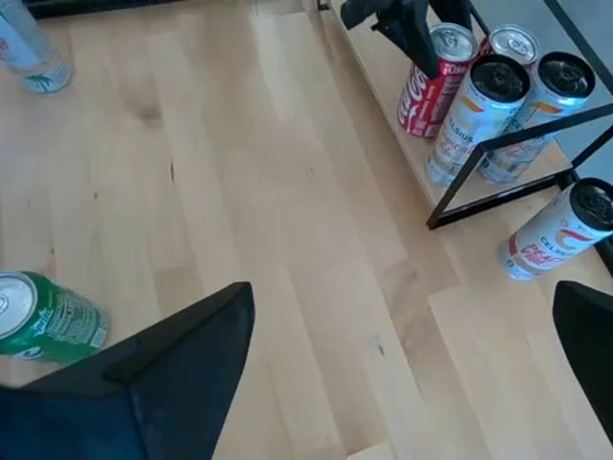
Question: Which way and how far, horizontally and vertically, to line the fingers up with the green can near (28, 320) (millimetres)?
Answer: Slide 267 millimeters left and 118 millimeters down.

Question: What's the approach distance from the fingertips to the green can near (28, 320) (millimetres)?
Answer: About 172 millimeters along the axis.

